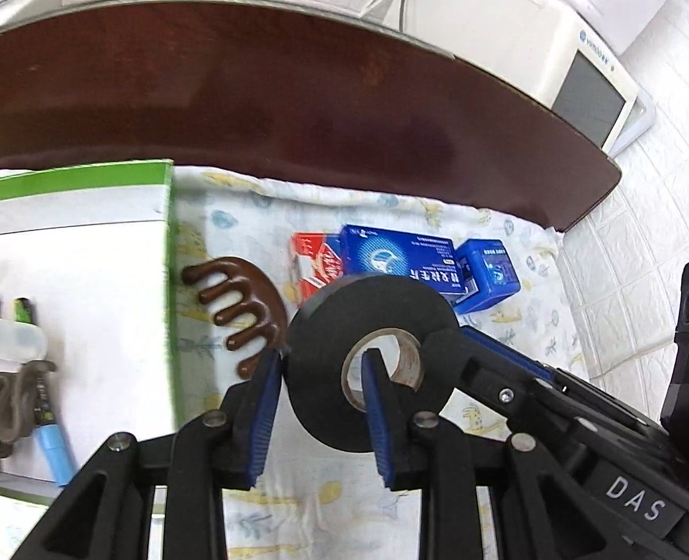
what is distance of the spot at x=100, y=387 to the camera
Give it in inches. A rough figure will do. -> 6 in
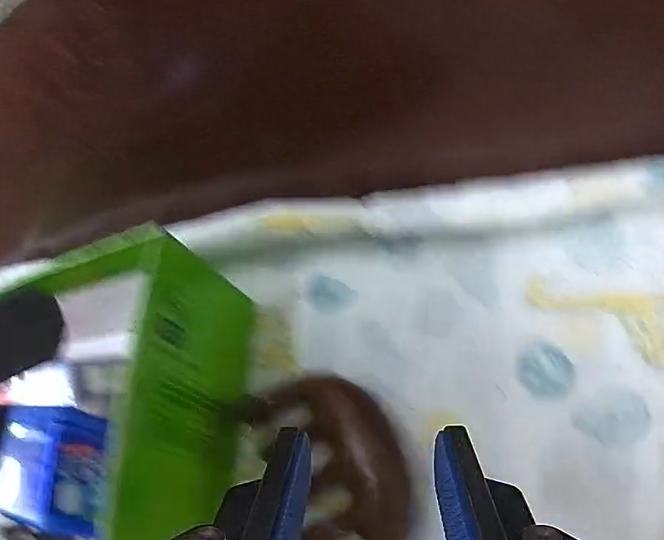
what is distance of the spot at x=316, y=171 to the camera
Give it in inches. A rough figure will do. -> 8 in
